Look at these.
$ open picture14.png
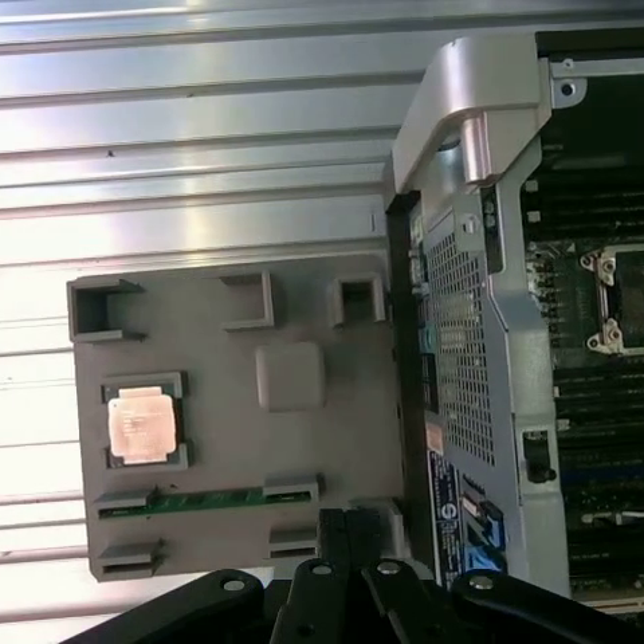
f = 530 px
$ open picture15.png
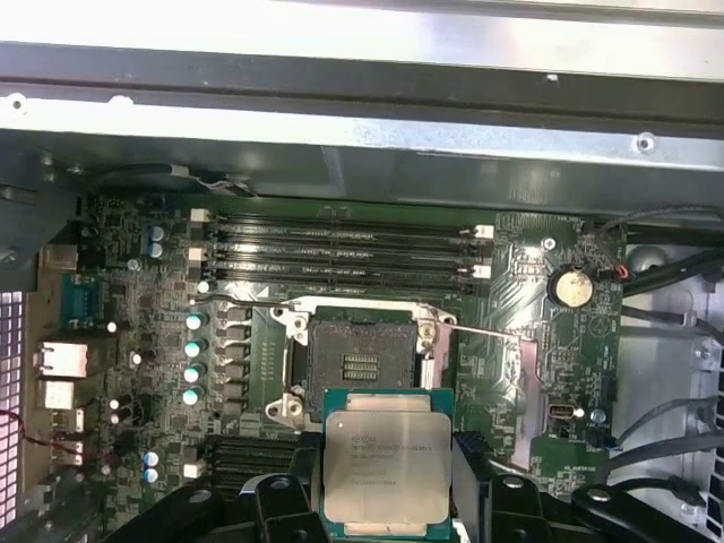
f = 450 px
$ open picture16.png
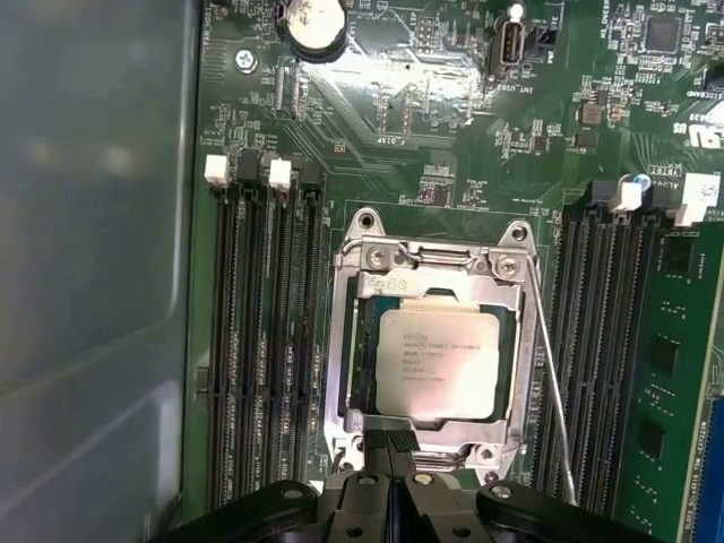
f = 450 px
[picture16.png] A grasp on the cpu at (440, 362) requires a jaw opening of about 44 mm.
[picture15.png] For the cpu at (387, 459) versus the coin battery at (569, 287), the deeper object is the coin battery.
